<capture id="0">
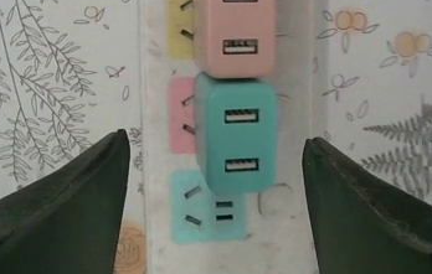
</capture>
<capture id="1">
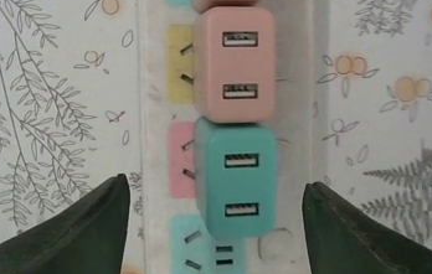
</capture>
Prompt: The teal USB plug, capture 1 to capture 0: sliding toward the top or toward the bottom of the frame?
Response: Toward the top.

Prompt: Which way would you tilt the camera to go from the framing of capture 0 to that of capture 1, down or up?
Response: Up.

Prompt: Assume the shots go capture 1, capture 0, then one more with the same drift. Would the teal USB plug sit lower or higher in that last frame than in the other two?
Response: Higher.

